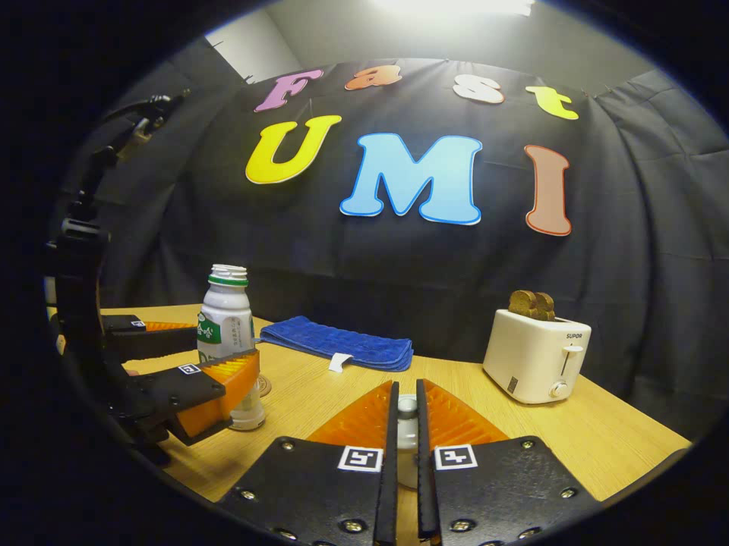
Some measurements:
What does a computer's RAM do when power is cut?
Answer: It loses its data.
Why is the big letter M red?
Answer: The big letter M is actually blue, not red.
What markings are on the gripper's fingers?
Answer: The gripper's fingers have square black-and-white markers on them.
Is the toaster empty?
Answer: No, there is bread sticking out of the top of it.
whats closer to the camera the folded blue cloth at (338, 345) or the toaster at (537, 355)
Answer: The toaster.
